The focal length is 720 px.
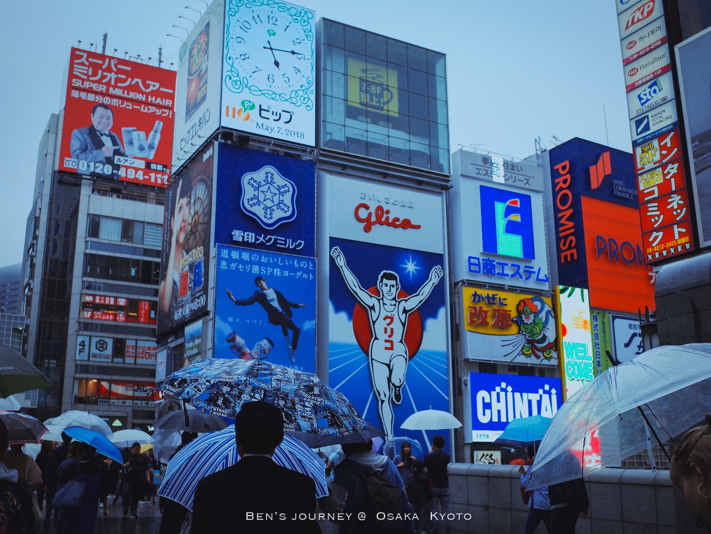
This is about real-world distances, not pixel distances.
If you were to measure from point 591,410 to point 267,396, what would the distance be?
2393 mm

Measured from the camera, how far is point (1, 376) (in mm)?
6185

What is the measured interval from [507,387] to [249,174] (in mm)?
16632

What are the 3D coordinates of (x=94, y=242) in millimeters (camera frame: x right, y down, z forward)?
(-20146, -1878, 55898)

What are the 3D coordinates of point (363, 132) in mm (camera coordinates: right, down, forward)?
(393, -6730, 36123)

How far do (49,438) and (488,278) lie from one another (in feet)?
84.5

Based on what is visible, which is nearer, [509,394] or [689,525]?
[689,525]

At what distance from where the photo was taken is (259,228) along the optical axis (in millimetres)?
31806

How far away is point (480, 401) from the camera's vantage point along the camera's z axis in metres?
35.7

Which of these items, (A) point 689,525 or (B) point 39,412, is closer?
(A) point 689,525

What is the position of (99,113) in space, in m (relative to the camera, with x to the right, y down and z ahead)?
(-19.79, -11.83, 55.99)

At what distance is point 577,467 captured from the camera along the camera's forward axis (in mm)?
4964

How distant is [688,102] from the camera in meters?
20.2

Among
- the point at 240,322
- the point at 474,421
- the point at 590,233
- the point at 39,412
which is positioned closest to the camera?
the point at 240,322

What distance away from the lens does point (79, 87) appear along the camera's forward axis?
182ft

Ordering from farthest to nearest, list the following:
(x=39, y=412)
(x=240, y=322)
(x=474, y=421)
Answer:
1. (x=39, y=412)
2. (x=474, y=421)
3. (x=240, y=322)

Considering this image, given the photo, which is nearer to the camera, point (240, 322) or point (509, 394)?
point (240, 322)

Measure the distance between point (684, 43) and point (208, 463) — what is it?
20647 mm

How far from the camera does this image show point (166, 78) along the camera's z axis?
5875 centimetres

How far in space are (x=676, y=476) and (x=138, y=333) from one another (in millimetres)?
56076

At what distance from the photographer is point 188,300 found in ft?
107

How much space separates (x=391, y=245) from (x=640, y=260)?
1756 centimetres

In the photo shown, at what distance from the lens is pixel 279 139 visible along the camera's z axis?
33333 mm
